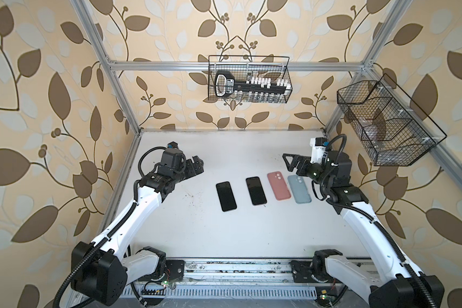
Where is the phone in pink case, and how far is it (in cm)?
(257, 196), 94.7 cm
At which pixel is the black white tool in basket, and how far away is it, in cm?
(225, 85), 85.2 cm
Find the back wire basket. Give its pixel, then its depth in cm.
(246, 78), 82.2 cm
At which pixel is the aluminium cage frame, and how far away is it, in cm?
(112, 67), 93.8 cm
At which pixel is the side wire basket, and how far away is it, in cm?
(393, 131), 74.0 cm
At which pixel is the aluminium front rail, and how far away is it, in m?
(204, 277), 0.741 m
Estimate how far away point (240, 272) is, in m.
0.767
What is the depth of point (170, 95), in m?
1.075
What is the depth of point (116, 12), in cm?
78.9
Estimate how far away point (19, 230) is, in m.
0.548
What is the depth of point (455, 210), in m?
0.583
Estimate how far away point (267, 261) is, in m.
0.782
